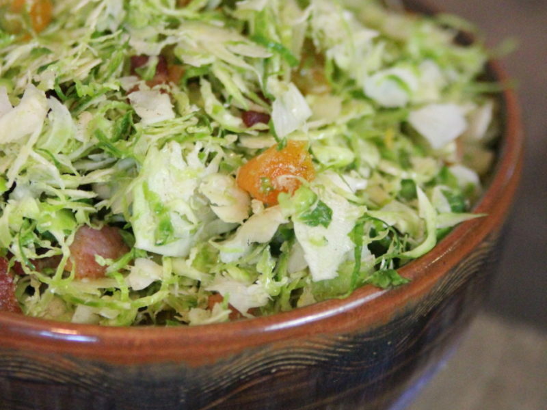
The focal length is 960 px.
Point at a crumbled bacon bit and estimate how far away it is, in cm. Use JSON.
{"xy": [94, 247], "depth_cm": 23.0}
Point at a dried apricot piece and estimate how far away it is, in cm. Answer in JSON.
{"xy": [276, 171], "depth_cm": 23.1}
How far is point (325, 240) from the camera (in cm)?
22.6
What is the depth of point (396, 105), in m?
0.289
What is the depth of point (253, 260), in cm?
22.9
